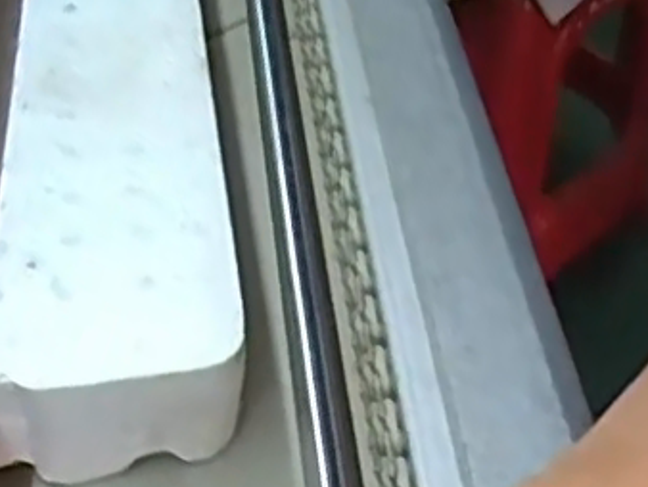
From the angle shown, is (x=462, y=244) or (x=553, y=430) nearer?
(x=553, y=430)

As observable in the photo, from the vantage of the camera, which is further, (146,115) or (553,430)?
(146,115)

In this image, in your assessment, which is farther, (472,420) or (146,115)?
(146,115)

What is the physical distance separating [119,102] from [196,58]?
0.04 metres

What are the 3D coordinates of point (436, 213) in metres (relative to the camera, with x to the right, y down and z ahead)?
(0.035, -0.009, 0.357)

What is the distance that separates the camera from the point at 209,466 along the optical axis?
433mm

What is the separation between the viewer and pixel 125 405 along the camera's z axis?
0.39 metres

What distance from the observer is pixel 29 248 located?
42.5cm

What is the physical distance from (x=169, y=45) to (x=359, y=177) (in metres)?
0.17

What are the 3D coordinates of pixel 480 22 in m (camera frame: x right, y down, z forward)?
(0.154, -0.218, 1.133)

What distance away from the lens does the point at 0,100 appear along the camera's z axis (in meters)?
0.49

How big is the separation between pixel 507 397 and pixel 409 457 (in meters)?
0.03

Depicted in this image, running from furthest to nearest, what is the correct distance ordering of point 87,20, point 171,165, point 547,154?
point 547,154
point 87,20
point 171,165

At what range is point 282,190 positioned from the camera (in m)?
0.49

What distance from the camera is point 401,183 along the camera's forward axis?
368 mm

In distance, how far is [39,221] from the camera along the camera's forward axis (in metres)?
0.43

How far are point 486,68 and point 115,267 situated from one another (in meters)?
0.85

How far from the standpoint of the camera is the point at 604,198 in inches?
57.01

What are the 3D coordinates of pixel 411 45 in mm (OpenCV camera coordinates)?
(32, -73, 421)

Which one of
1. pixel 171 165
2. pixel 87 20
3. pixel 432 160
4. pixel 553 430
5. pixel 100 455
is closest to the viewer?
pixel 553 430

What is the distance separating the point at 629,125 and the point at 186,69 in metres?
1.02

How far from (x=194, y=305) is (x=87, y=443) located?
61 millimetres

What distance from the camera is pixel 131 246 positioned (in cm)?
42.7
